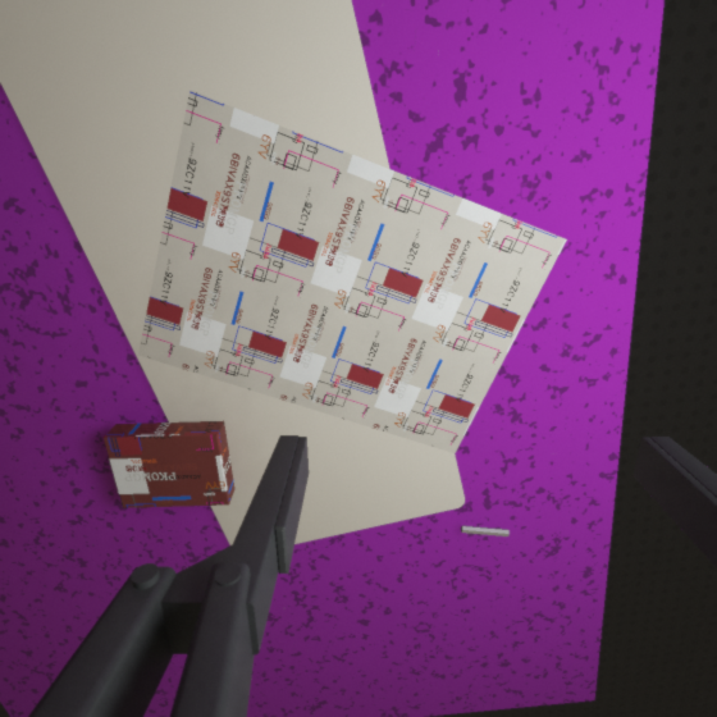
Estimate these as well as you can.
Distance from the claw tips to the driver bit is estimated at 373 mm.
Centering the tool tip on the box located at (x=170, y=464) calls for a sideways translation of 204 mm left.
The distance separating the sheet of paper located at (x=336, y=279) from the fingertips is 256 mm.
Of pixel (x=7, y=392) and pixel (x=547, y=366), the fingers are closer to pixel (x=547, y=366).
